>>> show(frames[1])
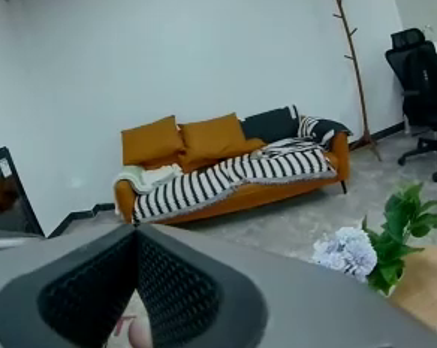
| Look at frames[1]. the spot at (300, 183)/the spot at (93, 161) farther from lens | the spot at (93, 161) |
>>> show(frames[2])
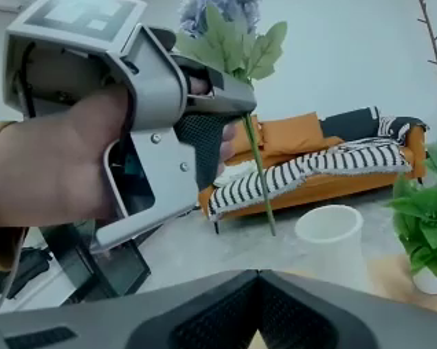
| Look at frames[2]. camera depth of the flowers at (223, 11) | 0.19 meters |
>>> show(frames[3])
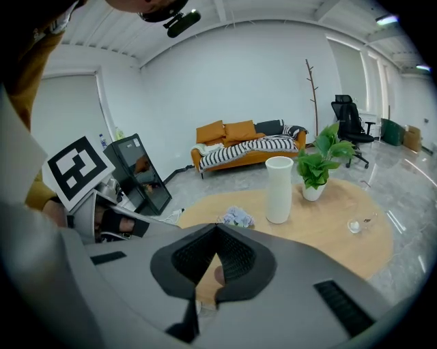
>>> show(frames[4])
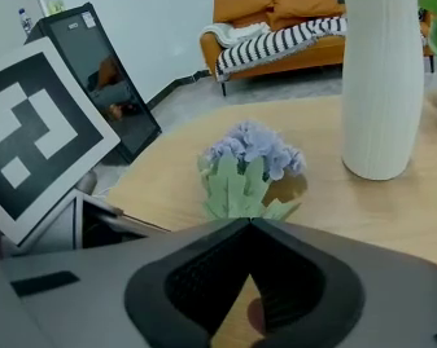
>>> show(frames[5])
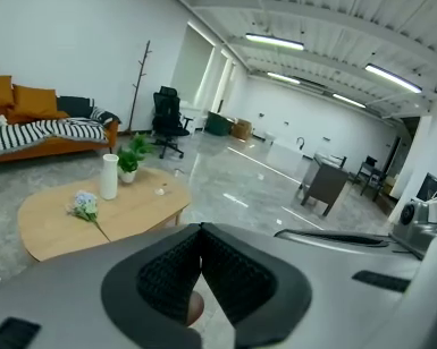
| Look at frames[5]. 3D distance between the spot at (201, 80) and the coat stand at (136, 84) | 2.15 meters |
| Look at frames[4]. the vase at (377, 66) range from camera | 0.11 meters |
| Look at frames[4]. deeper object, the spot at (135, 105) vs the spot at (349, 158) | the spot at (135, 105) |
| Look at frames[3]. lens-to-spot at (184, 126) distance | 1.96 meters |
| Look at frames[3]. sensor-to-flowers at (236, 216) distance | 0.34 meters |
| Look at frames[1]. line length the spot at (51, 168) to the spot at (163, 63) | 1.61 meters |
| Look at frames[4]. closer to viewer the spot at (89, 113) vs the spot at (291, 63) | the spot at (89, 113) |
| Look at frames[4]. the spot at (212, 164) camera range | 0.23 meters |
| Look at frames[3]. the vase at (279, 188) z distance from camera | 0.27 meters |
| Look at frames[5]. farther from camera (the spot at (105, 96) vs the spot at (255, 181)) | the spot at (255, 181) |
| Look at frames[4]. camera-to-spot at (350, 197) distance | 0.20 meters |
